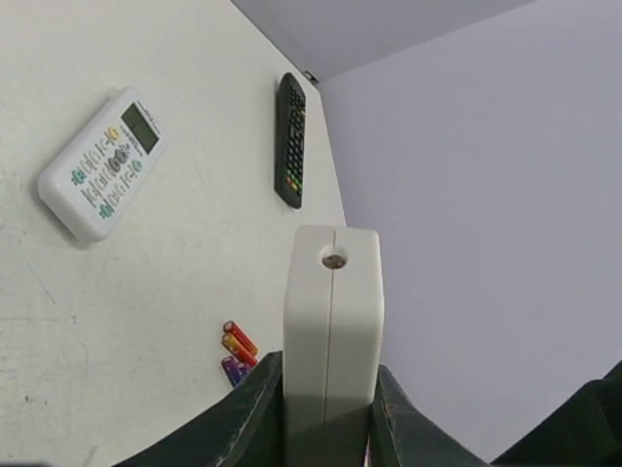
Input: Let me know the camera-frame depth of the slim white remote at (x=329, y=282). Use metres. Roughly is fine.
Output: 0.11
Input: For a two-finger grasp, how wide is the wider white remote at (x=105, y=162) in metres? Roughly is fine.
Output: 0.05
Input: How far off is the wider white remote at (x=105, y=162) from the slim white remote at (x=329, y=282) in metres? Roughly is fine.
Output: 0.29
